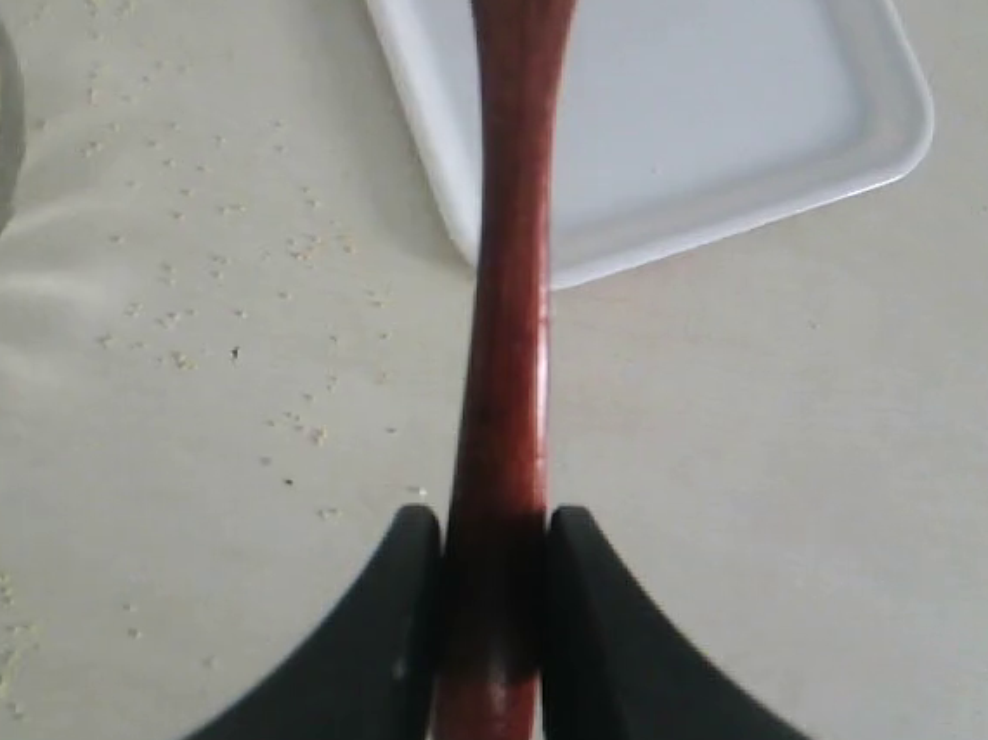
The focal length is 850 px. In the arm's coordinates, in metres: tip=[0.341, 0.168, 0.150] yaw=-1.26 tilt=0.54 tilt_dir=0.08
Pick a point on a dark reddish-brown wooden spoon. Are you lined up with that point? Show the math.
Dark reddish-brown wooden spoon: at (498, 680)
Spot straight below the gripper: (493, 567)
Error right in the picture ~ -0.002 m
Error up in the picture ~ -0.011 m
Picture right, in the arm's axes = (cos(yaw), sin(yaw)) = (cos(-1.26), sin(-1.26)) = (0.306, -0.952)
Picture up, in the arm's axes = (-sin(yaw), cos(yaw)) = (0.952, 0.306)
Move = error right * picture right + error up * picture up = -0.002 * (0.306, -0.952) + (-0.011) * (0.952, 0.306) = (-0.011, -0.001) m
Target = tip + move = (0.341, 0.168) + (-0.011, -0.001) = (0.330, 0.167) m
Length of the move = sqrt((-0.011)**2 + (-0.001)**2) = 0.011 m
Lined up (within 0.02 m)? 0.011 < 0.02, so yes
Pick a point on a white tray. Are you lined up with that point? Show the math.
White tray: at (741, 96)
Spot straight below the gripper: (493, 567)
Error right in the picture ~ 0.117 m
Error up in the picture ~ 0.158 m
Picture right, in the arm's axes = (cos(yaw), sin(yaw)) = (cos(-1.26), sin(-1.26)) = (0.306, -0.952)
Picture up, in the arm's axes = (-sin(yaw), cos(yaw)) = (0.952, 0.306)
Move = error right * picture right + error up * picture up = 0.117 * (0.306, -0.952) + 0.158 * (0.952, 0.306) = (0.186, -0.063) m
Target = tip + move = (0.341, 0.168) + (0.186, -0.063) = (0.527, 0.105) m
Length of the move = sqrt(0.186**2 + (-0.063)**2) = 0.196 m
Lined up (within 0.02 m)? 0.196 >= 0.02, so no
